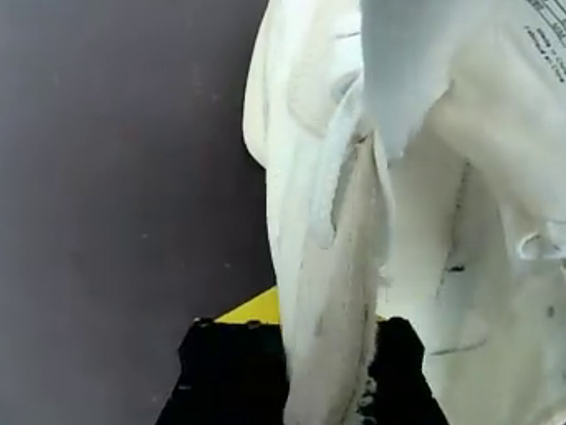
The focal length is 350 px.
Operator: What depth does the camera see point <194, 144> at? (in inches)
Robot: Approximately 6.1 inches
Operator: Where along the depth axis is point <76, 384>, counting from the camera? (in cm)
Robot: Approximately 15.6 centimeters
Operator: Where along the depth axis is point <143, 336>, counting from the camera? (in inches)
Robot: Approximately 6.1 inches
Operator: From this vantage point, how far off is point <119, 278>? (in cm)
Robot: Approximately 15.5 centimeters
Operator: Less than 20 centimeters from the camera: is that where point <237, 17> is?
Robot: Yes
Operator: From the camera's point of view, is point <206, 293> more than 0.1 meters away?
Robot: Yes
